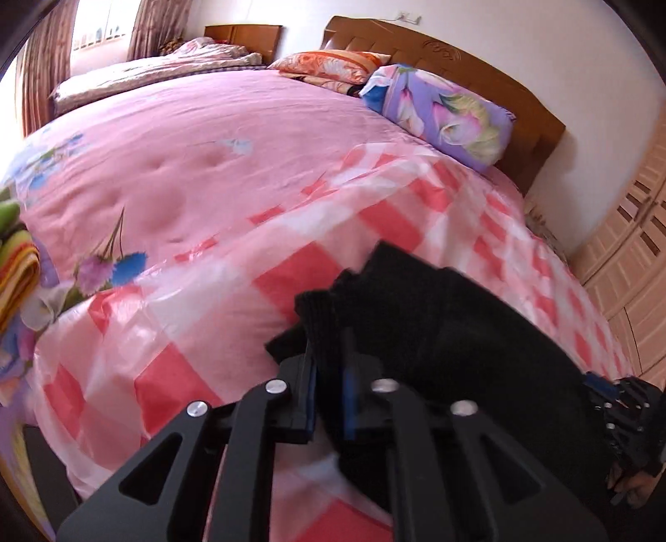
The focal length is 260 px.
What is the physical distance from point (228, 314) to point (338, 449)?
9.0 centimetres

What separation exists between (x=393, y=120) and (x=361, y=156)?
2.358 feet

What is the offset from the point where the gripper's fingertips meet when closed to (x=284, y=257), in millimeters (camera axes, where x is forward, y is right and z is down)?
(35, -30, -46)

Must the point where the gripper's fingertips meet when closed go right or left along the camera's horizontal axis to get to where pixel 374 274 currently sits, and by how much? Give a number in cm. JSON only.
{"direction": "right", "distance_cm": 3.0}

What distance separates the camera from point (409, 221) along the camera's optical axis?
250mm

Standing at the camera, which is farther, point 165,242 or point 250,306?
point 165,242

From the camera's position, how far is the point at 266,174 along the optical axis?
1.360ft

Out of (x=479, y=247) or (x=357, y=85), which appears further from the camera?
(x=357, y=85)

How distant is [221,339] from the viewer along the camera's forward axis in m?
0.120

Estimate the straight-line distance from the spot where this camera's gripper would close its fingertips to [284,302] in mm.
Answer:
36

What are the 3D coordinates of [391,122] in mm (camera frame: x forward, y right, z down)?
(954, 256, -661)

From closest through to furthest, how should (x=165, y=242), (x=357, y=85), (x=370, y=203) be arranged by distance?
(x=370, y=203) < (x=165, y=242) < (x=357, y=85)

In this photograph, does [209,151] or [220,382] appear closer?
[220,382]

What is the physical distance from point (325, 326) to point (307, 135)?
1.944ft

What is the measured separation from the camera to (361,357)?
0.093 metres

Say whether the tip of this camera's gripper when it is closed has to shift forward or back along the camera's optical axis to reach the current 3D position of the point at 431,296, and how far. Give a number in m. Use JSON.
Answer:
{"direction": "forward", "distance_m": 0.047}

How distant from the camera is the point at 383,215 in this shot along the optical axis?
9.36 inches

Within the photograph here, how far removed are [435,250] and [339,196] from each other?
10.7cm

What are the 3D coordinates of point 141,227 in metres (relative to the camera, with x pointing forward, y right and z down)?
(0.271, -0.254, -0.064)

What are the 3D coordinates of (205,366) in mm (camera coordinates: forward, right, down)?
(110, -62, 44)

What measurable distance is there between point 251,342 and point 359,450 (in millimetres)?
78

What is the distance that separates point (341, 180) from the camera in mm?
409

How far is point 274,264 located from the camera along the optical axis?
15.9cm

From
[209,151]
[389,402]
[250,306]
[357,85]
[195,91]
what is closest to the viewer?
[389,402]

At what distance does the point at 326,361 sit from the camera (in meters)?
0.095

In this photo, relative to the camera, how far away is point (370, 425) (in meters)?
0.062

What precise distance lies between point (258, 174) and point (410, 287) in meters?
0.345
